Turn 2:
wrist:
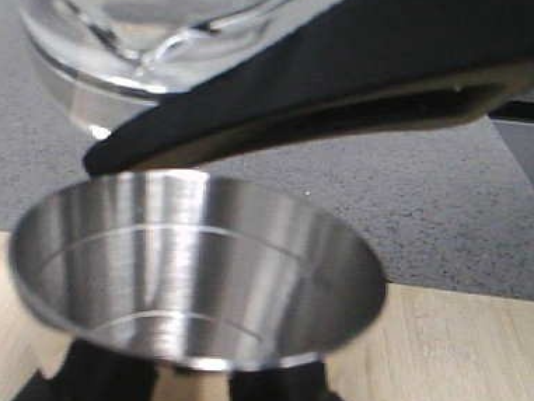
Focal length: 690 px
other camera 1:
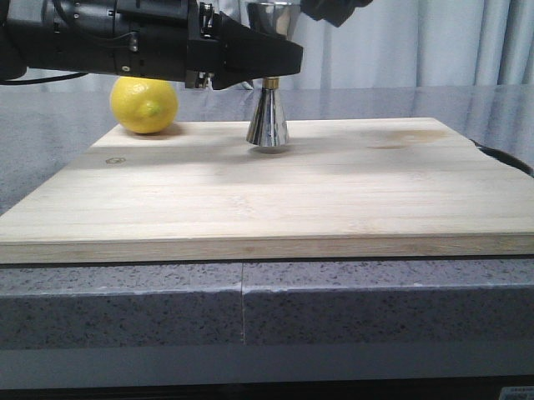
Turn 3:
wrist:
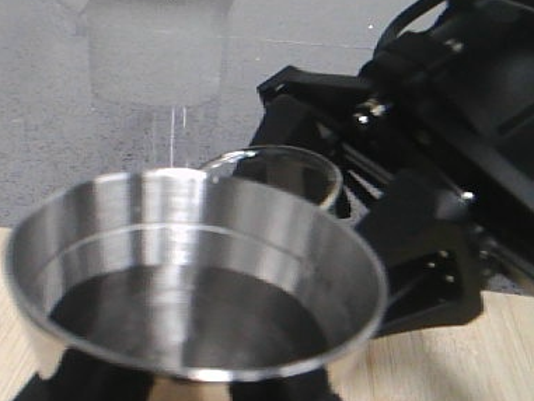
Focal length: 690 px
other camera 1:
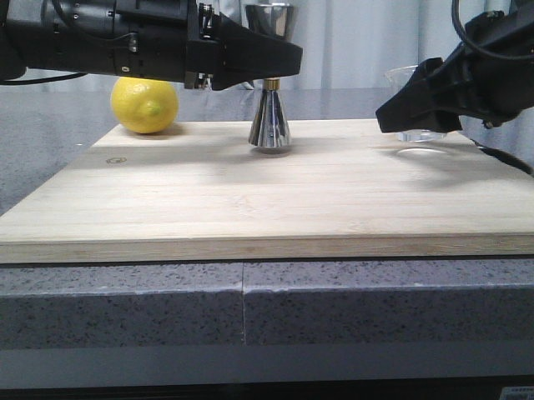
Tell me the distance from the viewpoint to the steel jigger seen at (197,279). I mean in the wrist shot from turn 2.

110 millimeters

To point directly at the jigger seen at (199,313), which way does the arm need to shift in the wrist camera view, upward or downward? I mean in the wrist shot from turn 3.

up

